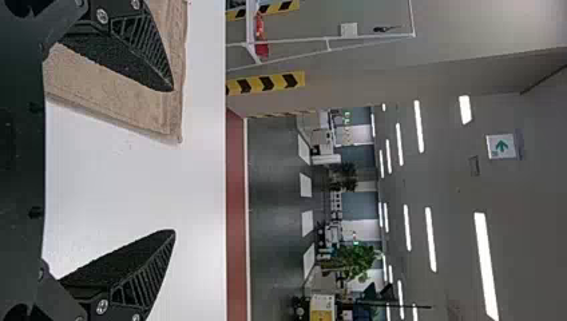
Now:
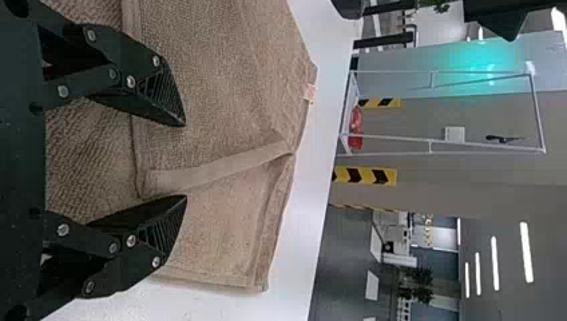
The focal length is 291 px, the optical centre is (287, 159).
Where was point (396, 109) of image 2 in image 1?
[296, 11]
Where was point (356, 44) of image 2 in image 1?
out of view
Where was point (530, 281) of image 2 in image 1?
[422, 151]
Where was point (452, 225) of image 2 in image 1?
[367, 121]
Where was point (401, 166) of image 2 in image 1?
[307, 67]
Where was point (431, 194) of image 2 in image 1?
[335, 89]
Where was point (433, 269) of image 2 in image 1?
[356, 162]
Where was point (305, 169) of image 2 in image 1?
[197, 58]
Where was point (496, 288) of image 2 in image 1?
[401, 163]
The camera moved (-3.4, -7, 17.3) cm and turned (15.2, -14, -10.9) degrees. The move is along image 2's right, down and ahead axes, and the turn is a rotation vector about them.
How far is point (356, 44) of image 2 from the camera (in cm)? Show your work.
In image 1: out of view, so can't triangulate
Depth by eye ≈ 207.6 cm
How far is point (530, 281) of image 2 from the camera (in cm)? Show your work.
In image 1: (422, 151)
Lens distortion: small
Corrected for the turn = (422, 151) rotated by (-15.2, 14, 10.9) degrees = (521, 275)
Shift in x = 521 - 530 = -9 px, too small to triangulate
Depth by eye ≈ 487.2 cm
